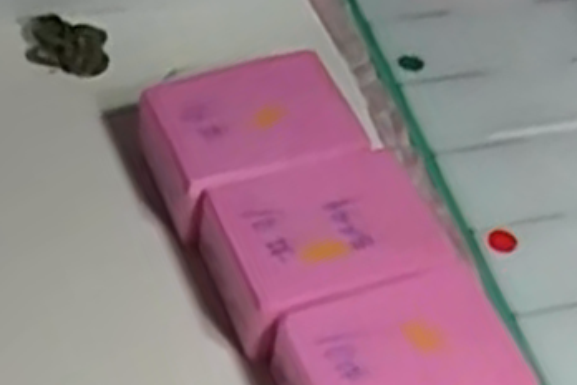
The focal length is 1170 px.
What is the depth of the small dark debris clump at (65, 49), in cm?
48.5
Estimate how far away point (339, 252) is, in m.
0.39
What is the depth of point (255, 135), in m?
0.42
